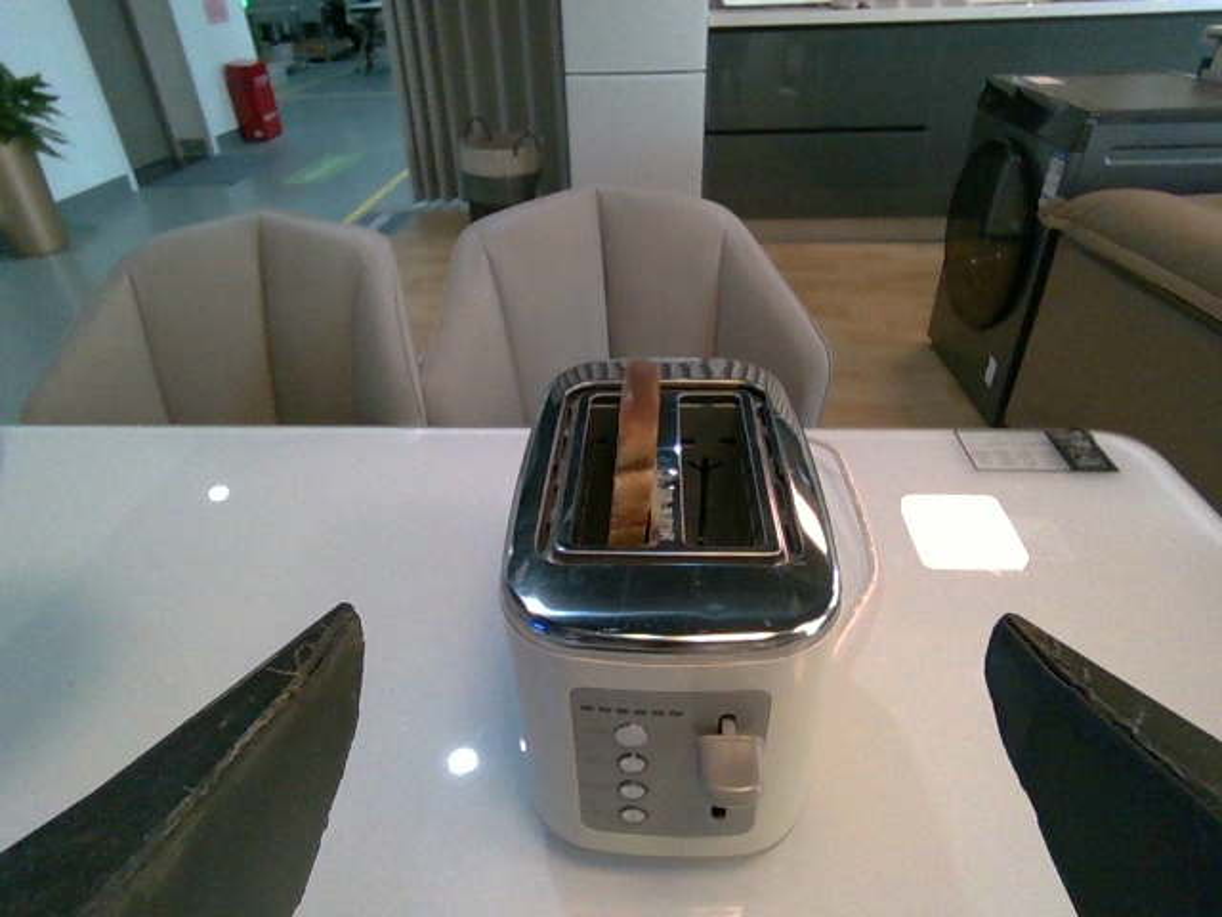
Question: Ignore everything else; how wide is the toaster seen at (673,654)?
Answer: I'd estimate 14.0 cm.

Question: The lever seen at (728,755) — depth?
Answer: Depth: 32.8 cm.

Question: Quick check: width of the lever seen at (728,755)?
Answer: 2.7 cm or so.

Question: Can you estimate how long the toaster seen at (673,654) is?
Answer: close to 28.7 cm

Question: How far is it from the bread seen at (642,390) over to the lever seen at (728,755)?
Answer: Close to 18.3 cm.

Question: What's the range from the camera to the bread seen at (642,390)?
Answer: The bread seen at (642,390) sits about 39.9 cm away.

